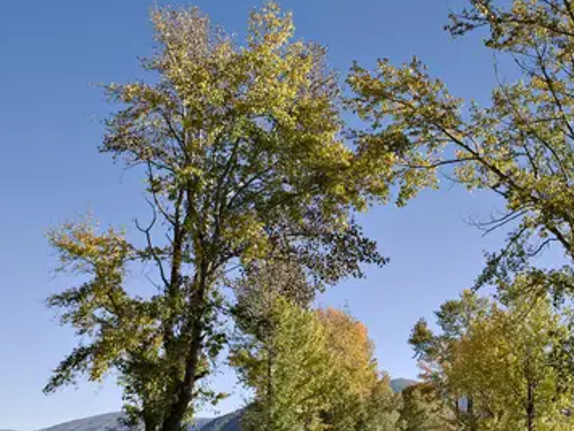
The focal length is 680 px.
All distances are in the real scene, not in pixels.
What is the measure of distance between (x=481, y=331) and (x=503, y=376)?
380 centimetres

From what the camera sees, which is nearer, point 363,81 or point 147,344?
point 363,81

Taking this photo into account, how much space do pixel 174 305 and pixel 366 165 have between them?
707 cm

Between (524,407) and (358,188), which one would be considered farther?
(524,407)

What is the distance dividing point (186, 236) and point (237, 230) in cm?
219

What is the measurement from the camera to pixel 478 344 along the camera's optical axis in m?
36.0

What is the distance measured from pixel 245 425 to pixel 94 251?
17449mm

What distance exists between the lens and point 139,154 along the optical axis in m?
22.6

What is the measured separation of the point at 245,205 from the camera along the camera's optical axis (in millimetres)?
21367

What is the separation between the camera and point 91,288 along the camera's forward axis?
21548mm

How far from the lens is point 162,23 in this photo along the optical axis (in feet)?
78.0

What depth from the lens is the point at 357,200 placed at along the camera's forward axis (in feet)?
60.6

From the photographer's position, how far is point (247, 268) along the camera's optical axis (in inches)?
886

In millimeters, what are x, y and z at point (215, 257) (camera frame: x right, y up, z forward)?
(-2238, -1332, 21696)

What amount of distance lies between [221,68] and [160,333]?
858 centimetres

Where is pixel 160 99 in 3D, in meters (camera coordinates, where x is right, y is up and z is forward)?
(-4.03, 3.72, 22.49)

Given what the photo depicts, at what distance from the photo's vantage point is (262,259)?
2184 centimetres

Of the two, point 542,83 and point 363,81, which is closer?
point 363,81

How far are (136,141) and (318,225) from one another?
6.52 metres

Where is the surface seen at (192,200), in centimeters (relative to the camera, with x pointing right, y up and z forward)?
(-294, 45, 2179)

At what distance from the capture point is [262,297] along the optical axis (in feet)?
125

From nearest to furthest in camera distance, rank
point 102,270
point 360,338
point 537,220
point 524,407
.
point 537,220
point 102,270
point 524,407
point 360,338

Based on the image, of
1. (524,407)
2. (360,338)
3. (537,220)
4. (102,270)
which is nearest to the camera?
(537,220)
